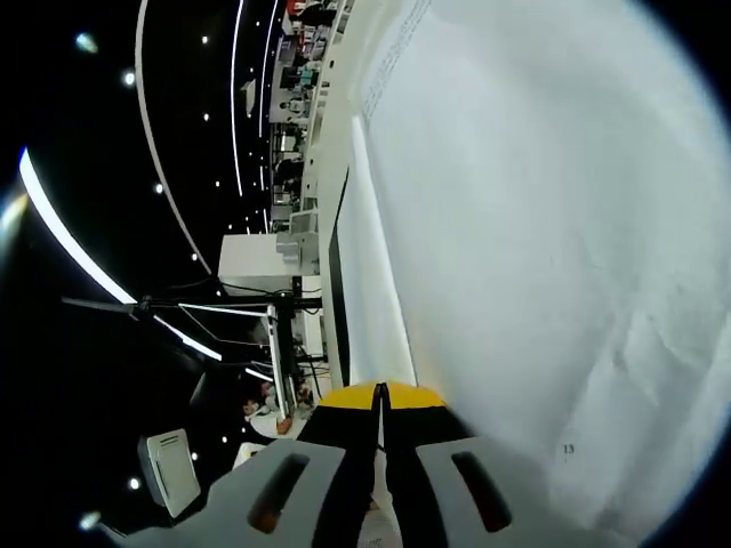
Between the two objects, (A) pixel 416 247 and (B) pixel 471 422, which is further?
(A) pixel 416 247

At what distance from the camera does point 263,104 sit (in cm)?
430.2

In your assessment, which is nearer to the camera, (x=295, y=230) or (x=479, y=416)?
(x=479, y=416)

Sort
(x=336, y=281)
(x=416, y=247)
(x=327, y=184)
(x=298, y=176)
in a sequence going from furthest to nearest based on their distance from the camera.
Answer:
(x=298, y=176), (x=327, y=184), (x=336, y=281), (x=416, y=247)

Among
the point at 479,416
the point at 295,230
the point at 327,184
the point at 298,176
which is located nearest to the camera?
the point at 479,416

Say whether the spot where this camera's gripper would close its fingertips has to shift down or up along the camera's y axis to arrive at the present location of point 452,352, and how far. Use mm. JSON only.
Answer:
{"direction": "up", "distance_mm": 37}

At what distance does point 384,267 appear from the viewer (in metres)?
0.140

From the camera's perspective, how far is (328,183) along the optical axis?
496 mm

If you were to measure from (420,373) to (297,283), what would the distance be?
14.485 ft

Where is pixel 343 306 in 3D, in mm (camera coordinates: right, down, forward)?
(-43, 38, 325)

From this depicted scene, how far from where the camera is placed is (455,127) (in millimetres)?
70

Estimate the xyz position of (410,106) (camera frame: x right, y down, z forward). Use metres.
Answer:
(0.018, -0.087, 0.099)

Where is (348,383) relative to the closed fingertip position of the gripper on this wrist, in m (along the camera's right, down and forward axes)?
(-0.040, 0.081, 0.183)

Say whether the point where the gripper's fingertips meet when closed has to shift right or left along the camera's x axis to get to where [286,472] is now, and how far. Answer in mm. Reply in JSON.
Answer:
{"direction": "left", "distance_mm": 28}

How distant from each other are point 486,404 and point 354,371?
0.700ft

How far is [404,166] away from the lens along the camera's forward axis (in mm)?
109

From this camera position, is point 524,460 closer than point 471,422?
Yes

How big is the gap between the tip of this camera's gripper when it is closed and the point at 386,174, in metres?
0.124

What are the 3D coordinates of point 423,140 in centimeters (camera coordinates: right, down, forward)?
(2.1, -6.0, 9.1)

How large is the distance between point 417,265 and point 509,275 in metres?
0.051

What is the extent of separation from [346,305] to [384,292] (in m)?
0.159

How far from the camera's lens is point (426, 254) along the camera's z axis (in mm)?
94

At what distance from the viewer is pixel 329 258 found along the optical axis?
447 millimetres

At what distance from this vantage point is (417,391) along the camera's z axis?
9.7 centimetres

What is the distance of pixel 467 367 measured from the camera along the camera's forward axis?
69 mm

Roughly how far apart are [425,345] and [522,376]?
0.051 metres

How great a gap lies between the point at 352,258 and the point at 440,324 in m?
0.175
